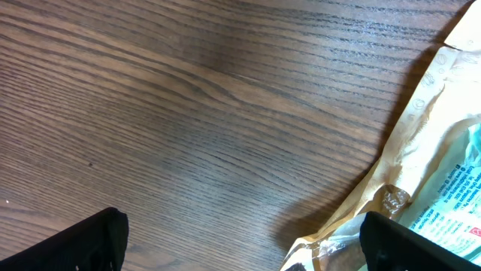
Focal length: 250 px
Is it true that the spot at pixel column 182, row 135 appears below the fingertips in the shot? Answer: no
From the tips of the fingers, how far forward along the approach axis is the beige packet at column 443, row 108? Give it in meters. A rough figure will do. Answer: 0.05m
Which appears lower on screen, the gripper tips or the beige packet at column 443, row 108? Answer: the gripper tips
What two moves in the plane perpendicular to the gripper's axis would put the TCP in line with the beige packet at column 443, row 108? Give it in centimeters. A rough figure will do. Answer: 11cm right, 3cm up
